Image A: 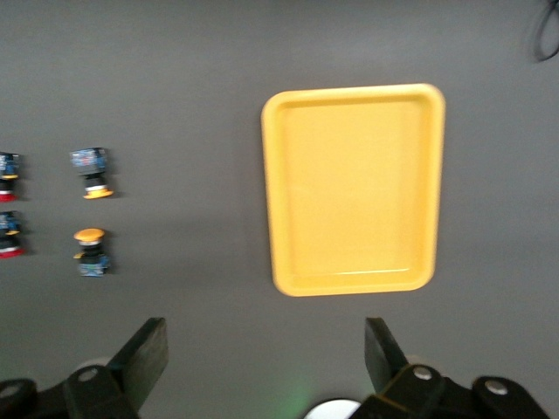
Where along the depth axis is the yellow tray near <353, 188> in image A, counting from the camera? Looks like 0.554m.
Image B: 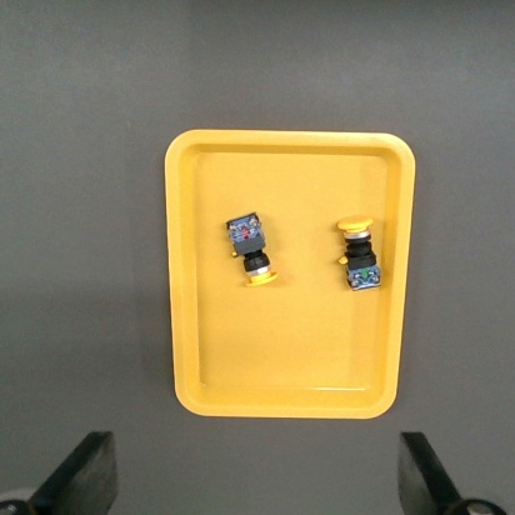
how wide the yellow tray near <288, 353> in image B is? Best guess: 0.267m.
